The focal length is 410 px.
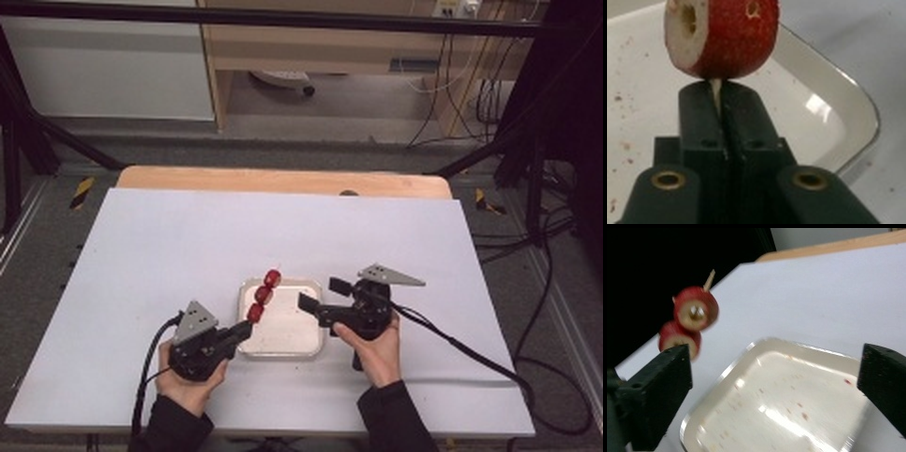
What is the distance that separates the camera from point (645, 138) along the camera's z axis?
17.3 cm

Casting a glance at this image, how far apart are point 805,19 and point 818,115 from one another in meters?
0.092

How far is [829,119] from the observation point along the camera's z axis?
0.222 meters

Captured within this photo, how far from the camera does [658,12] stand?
235 millimetres

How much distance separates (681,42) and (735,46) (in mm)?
15

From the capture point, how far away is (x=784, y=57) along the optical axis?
0.236 m

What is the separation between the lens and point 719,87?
10.1 cm

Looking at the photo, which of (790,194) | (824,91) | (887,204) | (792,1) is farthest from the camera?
(792,1)

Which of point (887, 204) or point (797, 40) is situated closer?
point (887, 204)

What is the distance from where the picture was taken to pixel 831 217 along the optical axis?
66 millimetres

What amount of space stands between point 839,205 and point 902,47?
253 millimetres

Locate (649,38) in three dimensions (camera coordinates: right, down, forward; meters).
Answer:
(-0.059, -0.040, 0.217)

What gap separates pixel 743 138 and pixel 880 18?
0.266 m

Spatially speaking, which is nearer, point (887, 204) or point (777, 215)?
point (777, 215)

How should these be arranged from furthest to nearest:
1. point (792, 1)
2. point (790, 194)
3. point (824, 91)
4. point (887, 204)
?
point (792, 1) → point (824, 91) → point (887, 204) → point (790, 194)

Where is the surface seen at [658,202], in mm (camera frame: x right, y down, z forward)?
(-16, 14, 64)

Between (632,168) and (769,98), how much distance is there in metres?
0.085

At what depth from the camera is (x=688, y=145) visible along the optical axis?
0.255ft

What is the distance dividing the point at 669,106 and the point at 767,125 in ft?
0.368

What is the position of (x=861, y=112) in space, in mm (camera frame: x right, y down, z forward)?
(50, 0, 216)

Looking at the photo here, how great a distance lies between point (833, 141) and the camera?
21.2cm

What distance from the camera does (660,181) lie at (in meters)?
0.071

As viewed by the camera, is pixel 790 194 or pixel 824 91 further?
pixel 824 91
